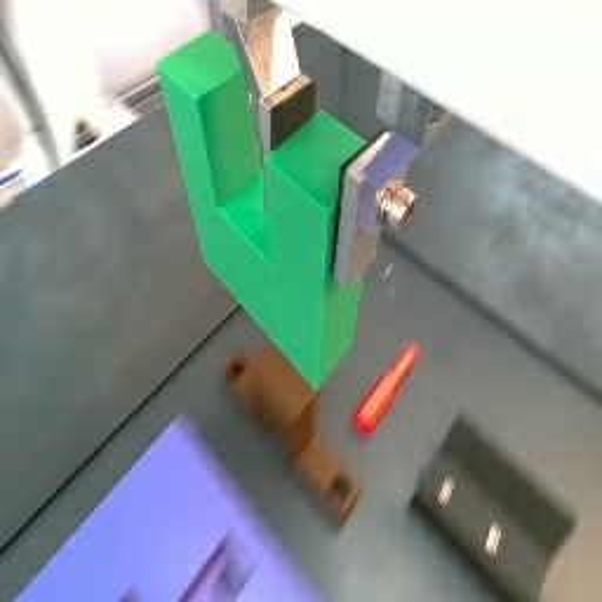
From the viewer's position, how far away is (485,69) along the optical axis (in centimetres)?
6.3

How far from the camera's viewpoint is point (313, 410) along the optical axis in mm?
342

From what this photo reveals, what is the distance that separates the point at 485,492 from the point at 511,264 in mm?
224

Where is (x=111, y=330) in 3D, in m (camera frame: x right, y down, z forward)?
(-0.202, 0.022, 0.406)

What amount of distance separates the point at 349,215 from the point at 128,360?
1.192 feet

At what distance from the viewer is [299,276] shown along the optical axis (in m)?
0.164

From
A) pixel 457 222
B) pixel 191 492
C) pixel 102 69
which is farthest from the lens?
pixel 102 69

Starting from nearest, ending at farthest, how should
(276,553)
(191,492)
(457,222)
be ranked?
(276,553) → (191,492) → (457,222)

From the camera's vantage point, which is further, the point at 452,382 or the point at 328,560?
the point at 452,382

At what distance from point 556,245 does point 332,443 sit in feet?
1.078

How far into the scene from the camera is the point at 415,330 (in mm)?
479

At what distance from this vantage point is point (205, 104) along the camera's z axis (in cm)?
16.4

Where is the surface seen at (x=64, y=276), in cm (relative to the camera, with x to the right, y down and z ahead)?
(-23.9, -2.1, 38.1)

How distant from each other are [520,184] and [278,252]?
1.416ft

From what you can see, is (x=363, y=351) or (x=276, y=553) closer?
(x=276, y=553)

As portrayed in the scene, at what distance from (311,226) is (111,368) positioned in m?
0.346

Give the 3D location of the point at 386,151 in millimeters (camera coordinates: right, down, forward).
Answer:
(30, -37, 119)

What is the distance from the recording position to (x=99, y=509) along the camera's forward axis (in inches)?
12.70

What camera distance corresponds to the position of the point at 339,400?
0.432 meters

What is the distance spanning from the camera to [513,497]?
1.172 feet

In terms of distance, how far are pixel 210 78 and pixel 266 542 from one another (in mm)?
269

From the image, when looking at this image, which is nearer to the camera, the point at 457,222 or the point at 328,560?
the point at 328,560

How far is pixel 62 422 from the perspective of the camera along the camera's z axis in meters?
0.379
